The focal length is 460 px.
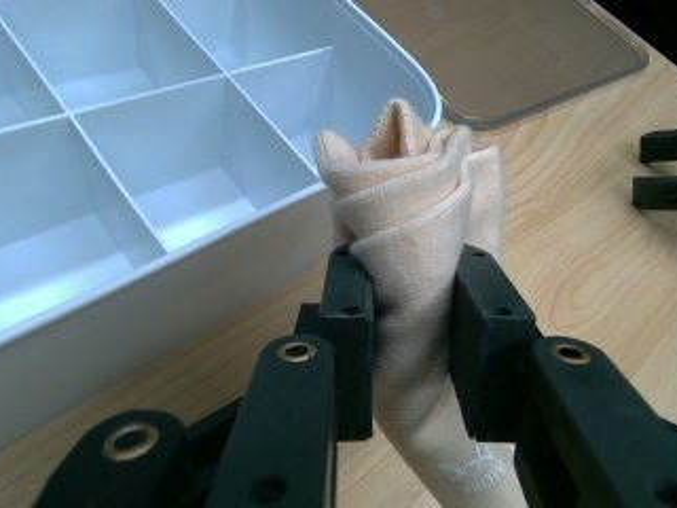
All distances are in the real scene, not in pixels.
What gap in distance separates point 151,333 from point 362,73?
14.6 cm

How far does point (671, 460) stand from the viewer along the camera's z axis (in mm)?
47

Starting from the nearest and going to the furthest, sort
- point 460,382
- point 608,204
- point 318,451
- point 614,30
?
point 318,451
point 460,382
point 608,204
point 614,30

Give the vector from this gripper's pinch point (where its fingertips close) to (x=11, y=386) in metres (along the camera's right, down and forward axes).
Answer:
(-0.097, 0.025, 0.005)

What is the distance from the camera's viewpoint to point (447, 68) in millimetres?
340

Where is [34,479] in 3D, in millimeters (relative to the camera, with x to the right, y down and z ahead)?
(-97, 72, 151)

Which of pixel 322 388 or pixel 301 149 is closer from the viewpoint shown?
pixel 322 388

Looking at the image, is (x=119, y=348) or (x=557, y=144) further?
(x=557, y=144)

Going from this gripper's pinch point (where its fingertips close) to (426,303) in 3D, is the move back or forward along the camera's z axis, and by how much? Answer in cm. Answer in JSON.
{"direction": "back", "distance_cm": 2.5}

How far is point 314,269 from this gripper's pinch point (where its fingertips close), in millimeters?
110

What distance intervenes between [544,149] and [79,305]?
0.311 metres

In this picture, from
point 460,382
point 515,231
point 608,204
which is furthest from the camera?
point 608,204

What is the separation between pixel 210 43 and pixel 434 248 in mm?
241

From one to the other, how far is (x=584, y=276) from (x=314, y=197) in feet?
0.649

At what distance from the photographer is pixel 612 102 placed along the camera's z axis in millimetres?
389

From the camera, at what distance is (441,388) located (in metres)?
0.095

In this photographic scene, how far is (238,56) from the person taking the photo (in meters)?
0.276

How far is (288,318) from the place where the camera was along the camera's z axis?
0.664 feet

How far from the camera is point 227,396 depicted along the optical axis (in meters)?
0.179

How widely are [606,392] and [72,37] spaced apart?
10.12 inches

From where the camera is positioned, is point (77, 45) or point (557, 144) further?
point (557, 144)

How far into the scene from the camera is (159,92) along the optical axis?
0.575 ft

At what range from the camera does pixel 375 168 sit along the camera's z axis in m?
0.085

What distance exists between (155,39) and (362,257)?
19.5cm

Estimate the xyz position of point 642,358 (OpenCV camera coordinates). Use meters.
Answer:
(0.167, 0.058, 0.242)

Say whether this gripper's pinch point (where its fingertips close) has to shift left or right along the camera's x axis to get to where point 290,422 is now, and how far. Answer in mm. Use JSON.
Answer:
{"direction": "left", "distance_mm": 21}

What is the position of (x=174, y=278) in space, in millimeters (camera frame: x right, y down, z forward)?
(-44, 7, 127)
